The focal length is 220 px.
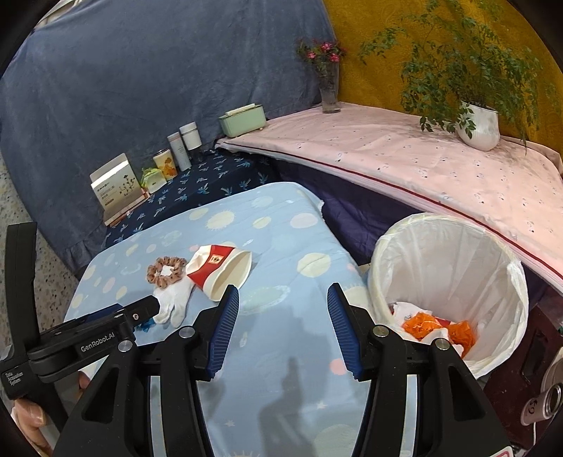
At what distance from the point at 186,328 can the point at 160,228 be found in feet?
1.625

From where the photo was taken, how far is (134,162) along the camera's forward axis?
803 millimetres

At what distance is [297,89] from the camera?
1026 millimetres

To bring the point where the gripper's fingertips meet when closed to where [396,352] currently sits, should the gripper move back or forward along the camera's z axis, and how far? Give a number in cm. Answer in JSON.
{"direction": "back", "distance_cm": 6.6}

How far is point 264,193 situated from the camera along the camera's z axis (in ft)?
1.629

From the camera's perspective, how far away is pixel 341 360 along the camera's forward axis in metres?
0.192

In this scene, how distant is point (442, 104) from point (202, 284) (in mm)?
736

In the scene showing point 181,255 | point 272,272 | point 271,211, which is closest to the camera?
point 272,272

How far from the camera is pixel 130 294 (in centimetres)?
32.7

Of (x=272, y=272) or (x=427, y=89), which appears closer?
(x=272, y=272)

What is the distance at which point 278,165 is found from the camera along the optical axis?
85.8 cm

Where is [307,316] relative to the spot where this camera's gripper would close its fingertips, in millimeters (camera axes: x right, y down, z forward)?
(27, 57, 112)

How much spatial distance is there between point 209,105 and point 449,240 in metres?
1.074

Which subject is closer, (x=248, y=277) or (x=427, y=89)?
(x=248, y=277)

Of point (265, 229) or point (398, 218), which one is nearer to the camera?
point (265, 229)

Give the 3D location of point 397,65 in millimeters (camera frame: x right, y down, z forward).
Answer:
(510, -761, 642)

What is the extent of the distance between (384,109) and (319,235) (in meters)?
0.976

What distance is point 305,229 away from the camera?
0.362 m

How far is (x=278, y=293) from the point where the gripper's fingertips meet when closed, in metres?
0.152

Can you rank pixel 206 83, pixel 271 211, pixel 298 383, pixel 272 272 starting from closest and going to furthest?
pixel 298 383, pixel 272 272, pixel 271 211, pixel 206 83

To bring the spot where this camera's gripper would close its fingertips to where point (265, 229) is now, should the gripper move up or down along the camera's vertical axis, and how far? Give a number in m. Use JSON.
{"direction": "up", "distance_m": 0.050}

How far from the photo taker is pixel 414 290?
37.2cm

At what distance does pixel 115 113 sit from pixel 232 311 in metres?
1.042

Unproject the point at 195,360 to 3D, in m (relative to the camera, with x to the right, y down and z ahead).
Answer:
(-0.031, 0.044, 0.064)

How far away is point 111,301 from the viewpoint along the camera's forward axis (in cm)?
32.5

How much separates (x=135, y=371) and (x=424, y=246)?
1.328ft

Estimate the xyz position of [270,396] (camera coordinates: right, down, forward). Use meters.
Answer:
(-0.012, 0.162, 0.177)
